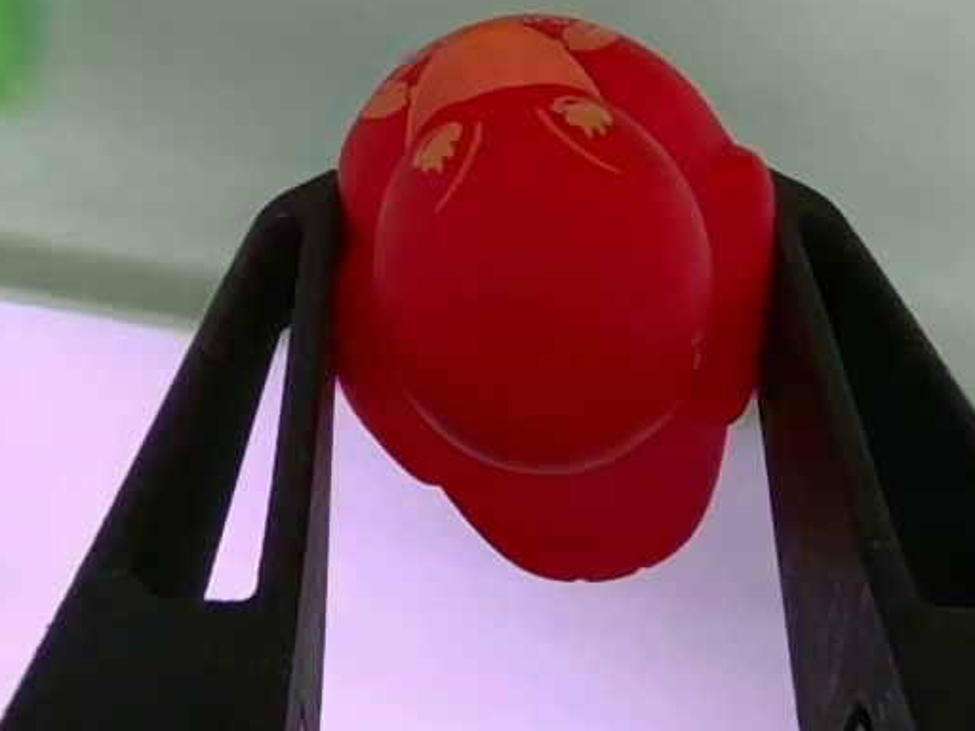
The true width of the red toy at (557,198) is 3.6 centimetres.
